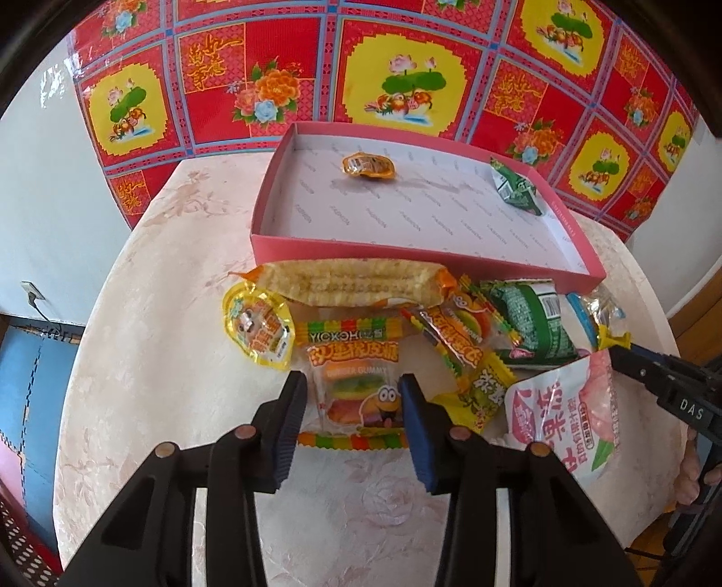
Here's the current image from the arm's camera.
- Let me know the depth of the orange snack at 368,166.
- Around 20.6 centimetres.
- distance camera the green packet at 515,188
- I'd estimate 22.1 centimetres.
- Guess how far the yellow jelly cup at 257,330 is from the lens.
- Estimated at 12.2 centimetres.
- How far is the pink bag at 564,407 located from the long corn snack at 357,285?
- 11.6 centimetres
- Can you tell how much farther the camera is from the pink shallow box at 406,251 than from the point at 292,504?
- The pink shallow box at 406,251 sits 4.2 centimetres further back.
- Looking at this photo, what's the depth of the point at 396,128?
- 23.2 centimetres or so.
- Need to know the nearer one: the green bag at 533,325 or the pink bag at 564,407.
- The pink bag is nearer.
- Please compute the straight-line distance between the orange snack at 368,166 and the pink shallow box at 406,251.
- Close to 11.2 centimetres.
